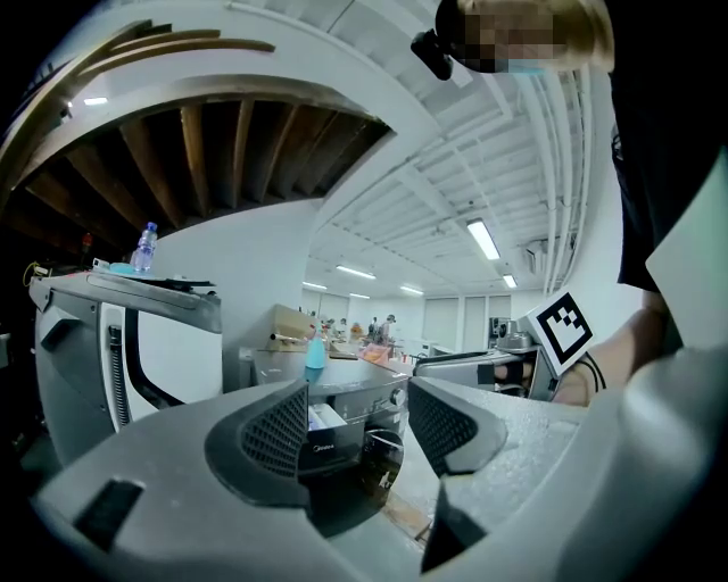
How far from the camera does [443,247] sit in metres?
3.028

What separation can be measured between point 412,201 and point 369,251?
67.54 inches

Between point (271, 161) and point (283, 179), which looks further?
point (283, 179)

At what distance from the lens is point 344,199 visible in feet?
6.007

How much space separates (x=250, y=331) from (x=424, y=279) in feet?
14.556

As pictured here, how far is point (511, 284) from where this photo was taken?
3442 mm

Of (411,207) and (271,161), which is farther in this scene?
(411,207)

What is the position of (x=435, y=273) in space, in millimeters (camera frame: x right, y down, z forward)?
(1943, -462, 4400)

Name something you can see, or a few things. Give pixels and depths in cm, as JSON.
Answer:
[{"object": "drawer", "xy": [324, 418], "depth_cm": 42.7}]

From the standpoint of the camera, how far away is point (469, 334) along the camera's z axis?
15.152 feet

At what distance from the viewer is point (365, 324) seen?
17.366ft

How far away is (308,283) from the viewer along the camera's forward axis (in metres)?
4.835

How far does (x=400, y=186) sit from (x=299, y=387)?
88.70 inches

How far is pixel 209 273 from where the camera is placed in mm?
1281

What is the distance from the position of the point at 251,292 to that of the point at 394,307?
169.52 inches

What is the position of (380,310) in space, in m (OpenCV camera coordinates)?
(0.544, 0.645, 5.312)

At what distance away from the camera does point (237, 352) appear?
1.404 metres

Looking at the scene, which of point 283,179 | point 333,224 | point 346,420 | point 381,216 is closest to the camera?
point 346,420
